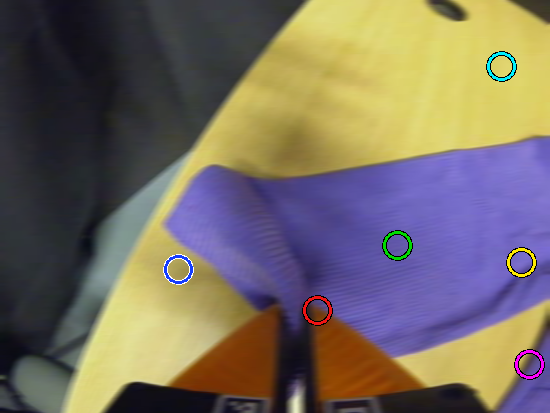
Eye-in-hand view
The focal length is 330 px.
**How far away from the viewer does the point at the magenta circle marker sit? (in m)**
0.176 m.

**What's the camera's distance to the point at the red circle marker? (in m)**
0.143 m.

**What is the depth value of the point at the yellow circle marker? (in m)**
0.198 m.

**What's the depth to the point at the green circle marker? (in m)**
0.208 m.

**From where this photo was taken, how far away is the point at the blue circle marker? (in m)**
0.190 m.

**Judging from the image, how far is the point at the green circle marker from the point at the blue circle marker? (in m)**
0.145 m.

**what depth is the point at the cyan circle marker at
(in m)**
0.271 m.

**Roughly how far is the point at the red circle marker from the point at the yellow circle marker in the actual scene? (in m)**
0.185 m.

